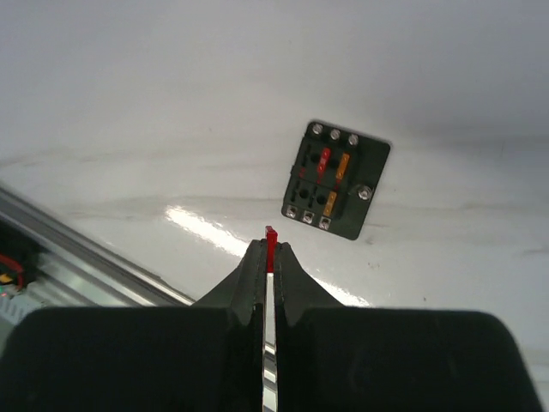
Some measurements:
[request] Estimate depth: the spot at 488,99.
[reply] 0.248 metres or so.
[request] Is the distance from the camera to the spot at 87,95 greater than the distance to the spot at 371,34? (Y/N)
[reply] Y
[request] Find which of the spot at 63,41 and the spot at 232,21 lies farther from the camera.
[reply] The spot at 63,41 is farther.
[request] What distance separates the spot at 146,227 from the camera?
[reply] The camera is 0.347 metres from the spot at 146,227.
[request] How far does the camera sit from the spot at 383,243?
[reply] That's 0.286 metres.
